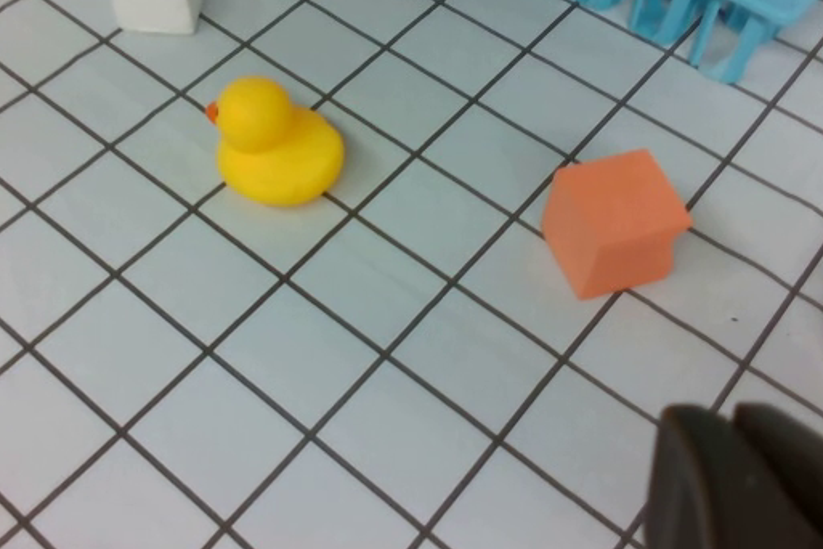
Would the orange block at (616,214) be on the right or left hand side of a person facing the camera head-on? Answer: Left.
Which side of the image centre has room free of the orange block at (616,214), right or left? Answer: Left.
